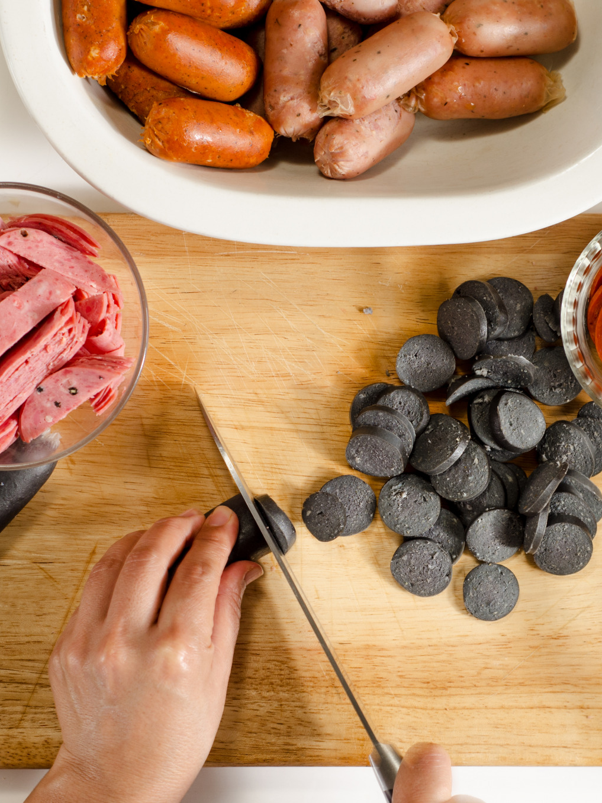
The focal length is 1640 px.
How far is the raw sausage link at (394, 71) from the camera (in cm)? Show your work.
Endpoints: (317, 111), (449, 27)
Real size: about 7.6 cm
Apparent size = sqrt((449 - 317)^2 + (111 - 27)^2) = 156 px
Depth = focal length * real size / apparent size = 1640 * 7.6 / 156 = 79.9 cm
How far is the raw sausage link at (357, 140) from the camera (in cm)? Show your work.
Endpoints: (313, 153), (414, 124)
Real size: about 5.2 cm
Apparent size = sqrt((414 - 313)^2 + (153 - 124)^2) = 105 px
Depth = focal length * real size / apparent size = 1640 * 5.2 / 105 = 81.2 cm
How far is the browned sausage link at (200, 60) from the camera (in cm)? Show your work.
Endpoints: (129, 26), (254, 81)
Real size: about 6.6 cm
Apparent size = sqrt((254 - 129)^2 + (81 - 26)^2) = 137 px
Depth = focal length * real size / apparent size = 1640 * 6.6 / 137 = 79.0 cm
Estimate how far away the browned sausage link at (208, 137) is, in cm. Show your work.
Endpoints: (145, 122), (271, 144)
Real size: about 6.2 cm
Apparent size = sqrt((271 - 145)^2 + (144 - 122)^2) = 128 px
Depth = focal length * real size / apparent size = 1640 * 6.2 / 128 = 79.4 cm
